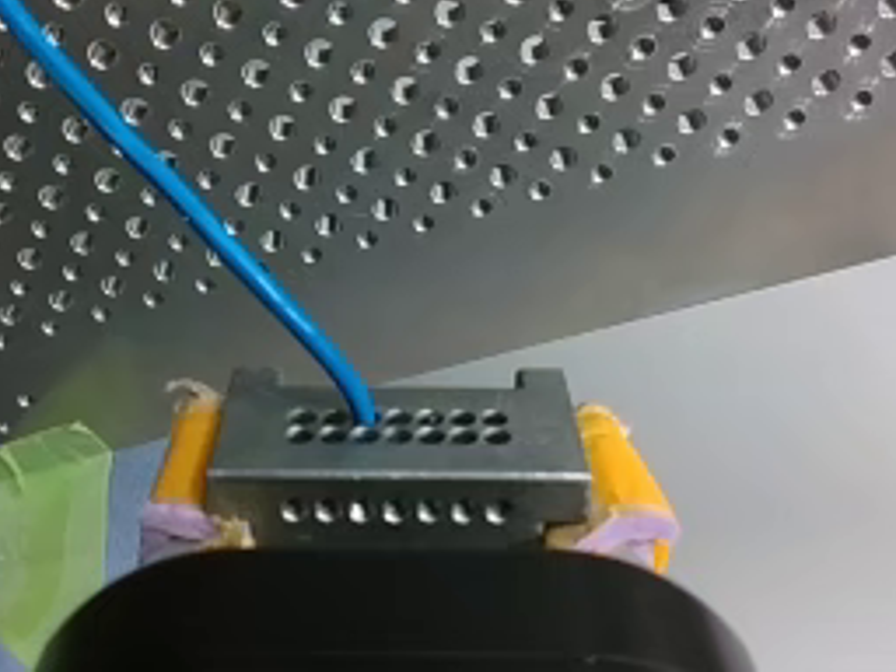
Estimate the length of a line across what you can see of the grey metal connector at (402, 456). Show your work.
Physical size ≈ 4.1 cm
Endpoints: (211, 456), (586, 456)
Size in pixels = 586 - 211 = 375 px
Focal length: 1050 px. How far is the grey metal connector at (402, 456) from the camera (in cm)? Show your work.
Depth = focal length · physical size / size in pixels = 1050 · 4.1 / 375 = 11.5 cm
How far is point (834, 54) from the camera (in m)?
0.31
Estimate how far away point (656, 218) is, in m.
0.35
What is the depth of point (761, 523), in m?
0.48
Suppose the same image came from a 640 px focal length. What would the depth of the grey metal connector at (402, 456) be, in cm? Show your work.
Depth = focal length · physical size / size in pixels = 640 · 4.1 / 375 = 7.0 cm
